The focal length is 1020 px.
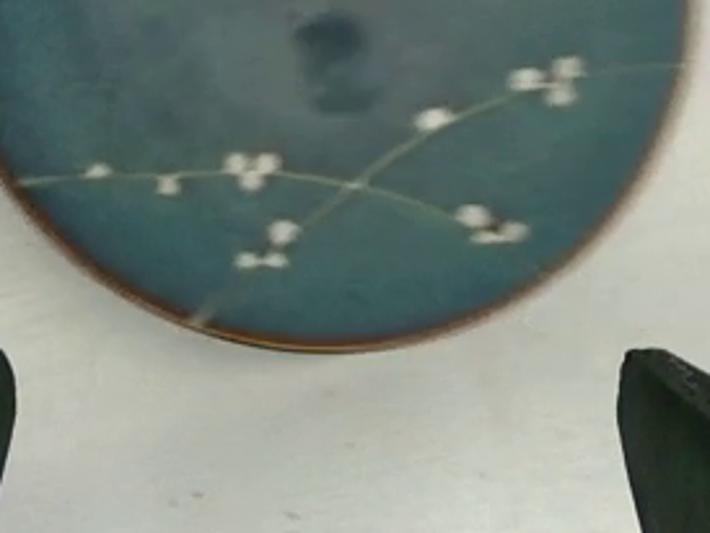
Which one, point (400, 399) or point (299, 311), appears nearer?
point (299, 311)

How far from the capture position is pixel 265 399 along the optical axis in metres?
0.33

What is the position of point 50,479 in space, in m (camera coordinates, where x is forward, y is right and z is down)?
(0.316, -0.095, 0.067)

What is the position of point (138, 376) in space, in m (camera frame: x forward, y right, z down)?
(0.320, -0.068, 0.035)

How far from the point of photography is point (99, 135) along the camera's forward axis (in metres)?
0.27

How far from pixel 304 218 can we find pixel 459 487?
0.11 meters

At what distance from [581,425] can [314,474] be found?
0.297ft

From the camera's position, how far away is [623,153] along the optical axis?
0.29 m

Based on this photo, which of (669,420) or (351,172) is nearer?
(669,420)

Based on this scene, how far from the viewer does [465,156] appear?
289 mm

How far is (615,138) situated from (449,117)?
0.156 ft

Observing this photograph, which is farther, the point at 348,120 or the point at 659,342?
the point at 659,342

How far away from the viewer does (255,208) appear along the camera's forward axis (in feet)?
0.92

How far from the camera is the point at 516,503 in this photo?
13.20 inches

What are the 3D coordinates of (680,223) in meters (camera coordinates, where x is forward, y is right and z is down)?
(0.345, 0.111, -0.015)

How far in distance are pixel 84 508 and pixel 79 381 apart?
0.131 ft

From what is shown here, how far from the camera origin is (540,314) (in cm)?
33.8

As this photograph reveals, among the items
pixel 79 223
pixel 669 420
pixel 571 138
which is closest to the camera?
pixel 669 420

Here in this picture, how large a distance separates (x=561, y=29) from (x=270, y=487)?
167 millimetres

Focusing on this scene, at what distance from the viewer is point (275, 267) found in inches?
10.85

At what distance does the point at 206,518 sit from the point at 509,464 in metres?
0.10

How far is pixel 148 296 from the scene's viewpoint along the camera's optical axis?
26.5 centimetres

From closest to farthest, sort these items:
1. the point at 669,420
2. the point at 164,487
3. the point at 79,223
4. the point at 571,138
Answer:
the point at 669,420
the point at 79,223
the point at 571,138
the point at 164,487
